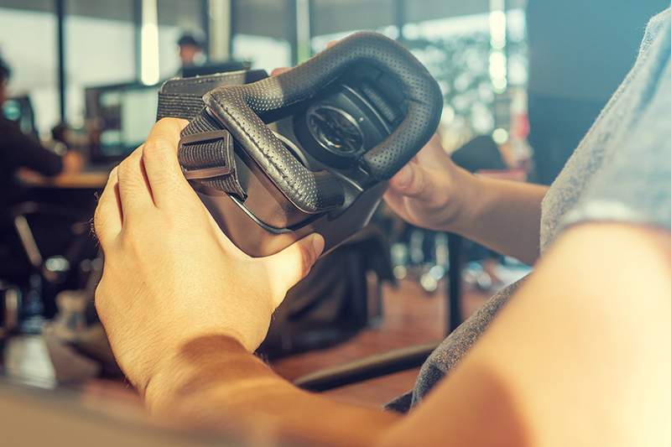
The distance from the camera to the black vr headset located at (302, 141) is 53.5 centimetres.
Between the surface at (439, 187) and the strap buckle located at (210, 139), the lens is nearest to the strap buckle located at (210, 139).
The surface at (439, 187) and the perforated leather padding located at (307, 86) sit about 24.4 centimetres from each other.
Between the surface at (233, 163) and the surface at (637, 364), the one closer to the camera is the surface at (637, 364).
The distance separating the strap buckle located at (210, 139) and the black vr headset located at (302, 141) is roughly 7.9 centimetres.
